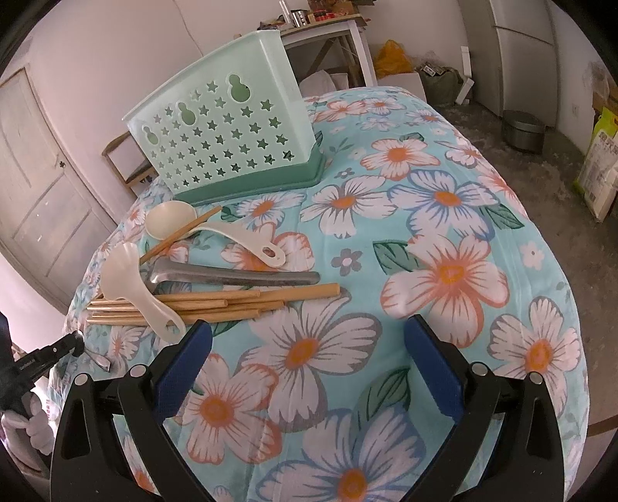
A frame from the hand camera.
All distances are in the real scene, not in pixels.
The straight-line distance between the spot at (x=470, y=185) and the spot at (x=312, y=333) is 14.6 cm.
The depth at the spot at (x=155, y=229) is 21.1 cm.
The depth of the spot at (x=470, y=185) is 13.5 cm.
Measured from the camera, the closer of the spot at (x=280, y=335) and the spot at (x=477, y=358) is the spot at (x=477, y=358).
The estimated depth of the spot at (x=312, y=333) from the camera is 11.5 cm.
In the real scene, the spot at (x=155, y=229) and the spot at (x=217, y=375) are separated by 17.3 cm, point to point.
